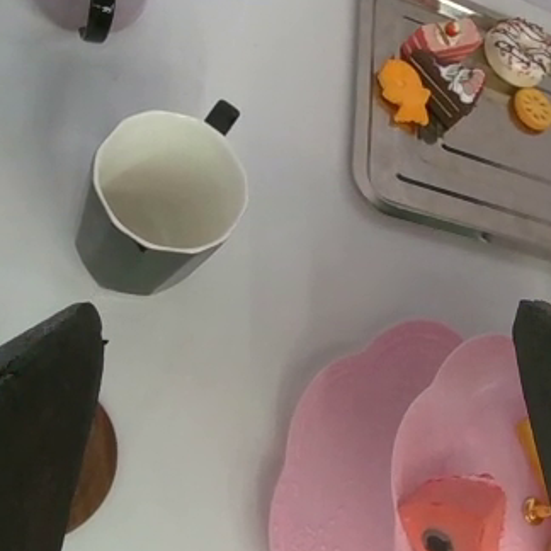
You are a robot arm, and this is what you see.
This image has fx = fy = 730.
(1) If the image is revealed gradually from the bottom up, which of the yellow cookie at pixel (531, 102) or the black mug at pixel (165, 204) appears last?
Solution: the yellow cookie
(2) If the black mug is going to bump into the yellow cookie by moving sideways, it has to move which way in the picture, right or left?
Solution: right
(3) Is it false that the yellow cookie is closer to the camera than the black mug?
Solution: yes
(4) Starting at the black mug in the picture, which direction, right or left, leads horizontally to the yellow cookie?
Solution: right
